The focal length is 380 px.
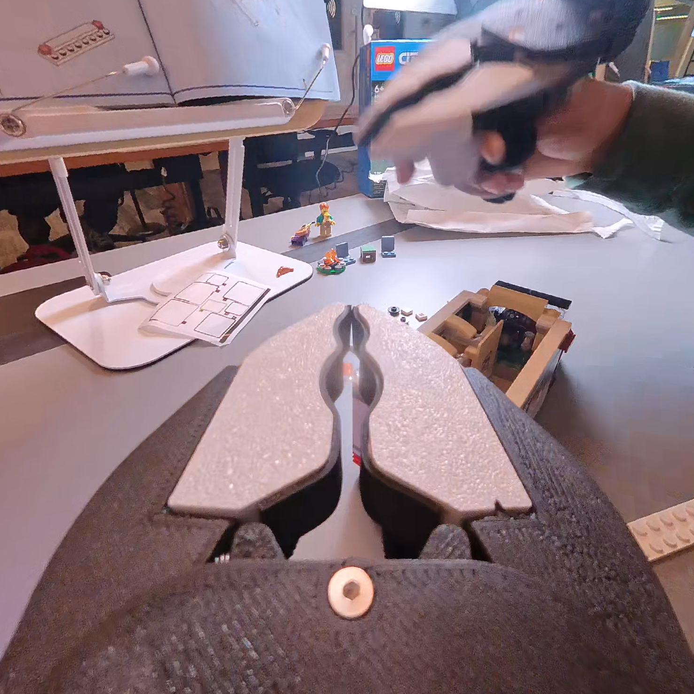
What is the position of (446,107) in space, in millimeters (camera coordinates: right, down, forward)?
(52, -127, 194)

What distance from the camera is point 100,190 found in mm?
1434

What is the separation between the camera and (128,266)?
43.5 cm

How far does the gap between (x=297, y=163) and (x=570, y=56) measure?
215.7 centimetres

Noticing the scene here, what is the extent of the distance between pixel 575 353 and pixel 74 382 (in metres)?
0.374

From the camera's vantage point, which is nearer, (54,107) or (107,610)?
(107,610)

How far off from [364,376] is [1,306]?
0.424m

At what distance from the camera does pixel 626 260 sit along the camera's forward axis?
43.0 centimetres

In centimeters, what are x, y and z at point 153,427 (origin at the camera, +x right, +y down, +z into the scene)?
(-12.0, 5.0, 23.9)

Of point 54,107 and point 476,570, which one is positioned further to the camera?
point 54,107

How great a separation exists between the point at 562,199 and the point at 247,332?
23.76 inches

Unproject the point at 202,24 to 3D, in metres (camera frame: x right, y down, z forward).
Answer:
(-0.100, -0.223, 0.254)

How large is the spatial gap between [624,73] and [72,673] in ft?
4.319

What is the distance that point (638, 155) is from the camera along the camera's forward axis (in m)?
0.242

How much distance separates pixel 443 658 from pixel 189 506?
1.72 inches

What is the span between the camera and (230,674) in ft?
0.146

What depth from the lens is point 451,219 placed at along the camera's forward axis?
19.69 inches

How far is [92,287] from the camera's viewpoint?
0.342 metres

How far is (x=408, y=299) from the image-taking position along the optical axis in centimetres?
36.5

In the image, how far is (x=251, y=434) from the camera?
0.256 feet
